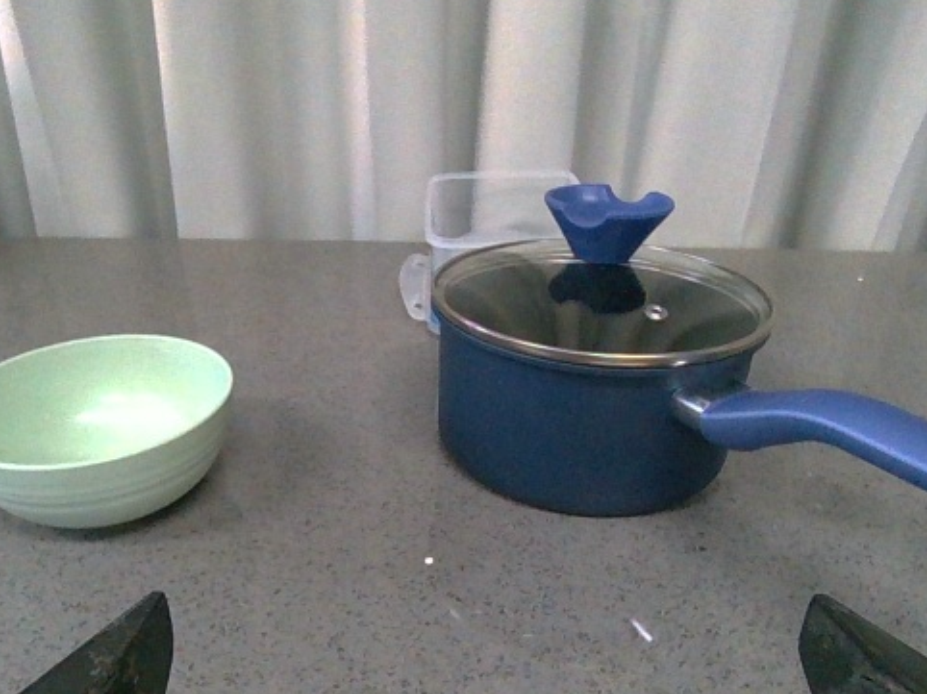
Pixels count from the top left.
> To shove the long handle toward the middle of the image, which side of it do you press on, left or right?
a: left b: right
b: right
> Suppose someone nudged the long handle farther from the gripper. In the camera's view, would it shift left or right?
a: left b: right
b: right
